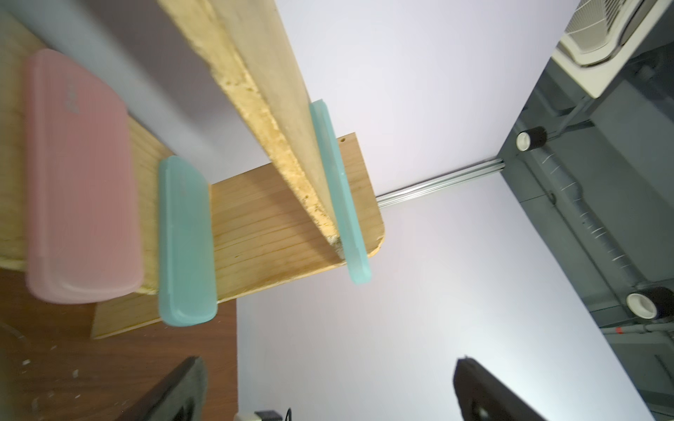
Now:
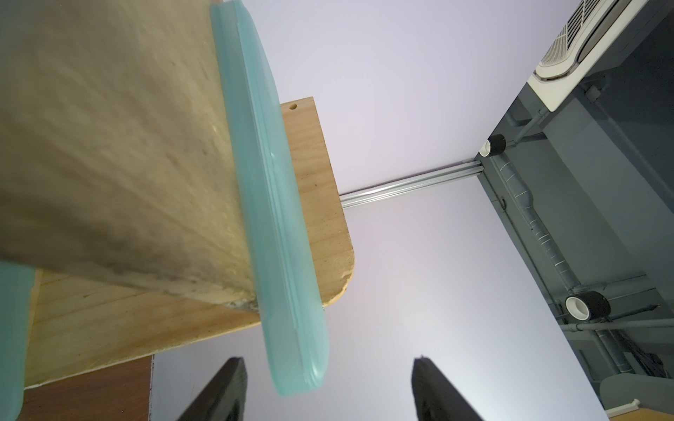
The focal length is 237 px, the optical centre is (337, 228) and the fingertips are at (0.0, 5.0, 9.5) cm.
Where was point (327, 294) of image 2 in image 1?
[369, 249]
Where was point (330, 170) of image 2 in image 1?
[367, 178]
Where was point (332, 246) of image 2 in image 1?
[371, 222]
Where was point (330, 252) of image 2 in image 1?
[370, 226]
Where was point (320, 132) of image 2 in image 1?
[360, 155]
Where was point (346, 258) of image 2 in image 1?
[379, 228]
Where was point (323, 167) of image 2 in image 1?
[363, 176]
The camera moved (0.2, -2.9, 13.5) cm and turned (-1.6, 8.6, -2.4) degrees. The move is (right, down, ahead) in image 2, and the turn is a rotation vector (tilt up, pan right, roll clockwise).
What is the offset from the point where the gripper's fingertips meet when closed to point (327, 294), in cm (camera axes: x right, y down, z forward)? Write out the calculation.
In image 1: (369, 249)
Lens distortion: small
Without the rotation = (369, 249) rotated by (1.6, -8.6, 2.4) degrees = (332, 243)
Parallax in y = 243 - 294 = -51 px
Pixels from centre = 243 - 228 = 15 px
Depth = (focal length * move down - pixels from centre * move ahead) / parallax = (237 * (-2.9) - 15 * 13.5) / (-51) = (-687.3 - 202.5) / (-51) = -889.8 / (-51) = 17.4 cm
Right of the camera ≈ -0.8 cm
Down from the camera ≈ 4.6 cm
Offset = (right, down, depth) - fingertips = (-0.8, 4.6, 17.4) - (0.0, 5.0, 9.5) = (-0.8, -0.4, 7.9) cm
Is that point where the fingertips would close? no
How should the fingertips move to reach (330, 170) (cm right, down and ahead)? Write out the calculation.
In image 1: (367, 178)
Lens distortion: small
Without the rotation = (367, 178) rotated by (1.6, -8.6, 2.4) degrees = (334, 172)
Parallax in x = 334 - 330 = 4 px, too small to triangulate
Depth by eye ≈ 21.3 cm
Right of the camera ≈ -0.7 cm
Down from the camera ≈ -4.9 cm
Offset = (right, down, depth) - fingertips = (-0.7, -4.9, 21.3) - (0.0, 5.0, 9.5) = (-0.7, -9.9, 11.8) cm
Is that point where the fingertips would close? no
